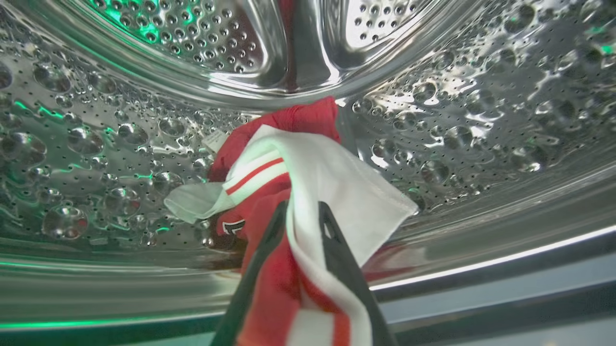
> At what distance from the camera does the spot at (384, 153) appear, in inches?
Roughly 10.1 in.
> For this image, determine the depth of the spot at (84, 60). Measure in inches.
Around 8.7 in.
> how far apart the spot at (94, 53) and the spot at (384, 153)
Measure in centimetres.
Roughly 31.6 cm in a straight line.
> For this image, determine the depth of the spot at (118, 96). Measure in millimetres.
237 mm from the camera.
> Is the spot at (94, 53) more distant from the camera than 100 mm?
Yes
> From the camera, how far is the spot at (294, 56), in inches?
Estimated at 11.0 in.
